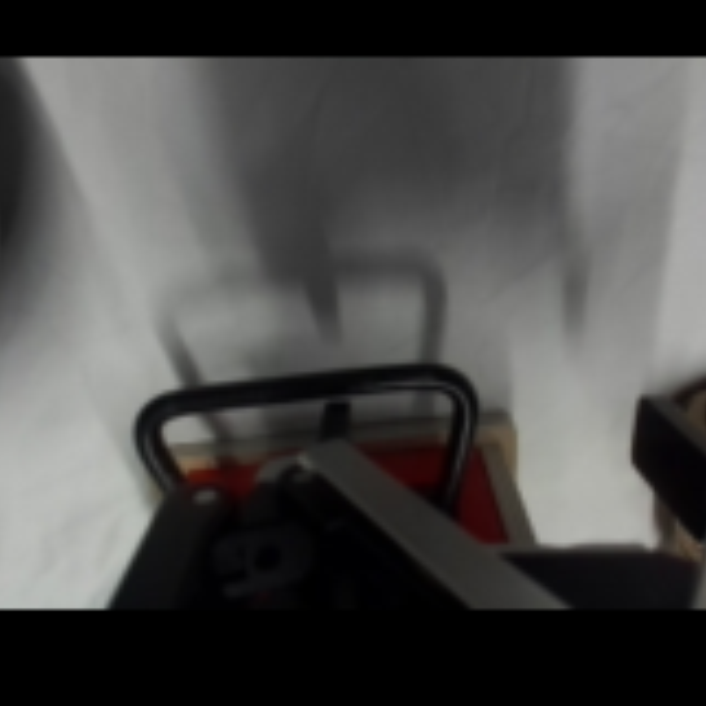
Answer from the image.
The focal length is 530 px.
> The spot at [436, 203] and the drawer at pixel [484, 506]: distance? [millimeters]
Looks like 109 mm.
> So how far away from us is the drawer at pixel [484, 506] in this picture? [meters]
The drawer at pixel [484, 506] sits about 0.191 m away.
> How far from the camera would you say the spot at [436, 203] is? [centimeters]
Depth: 17.4 cm.
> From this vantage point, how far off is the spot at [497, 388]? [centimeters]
It's 21.5 cm away.
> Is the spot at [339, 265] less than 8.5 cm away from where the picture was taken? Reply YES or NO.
NO
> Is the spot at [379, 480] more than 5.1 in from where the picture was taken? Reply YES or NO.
NO
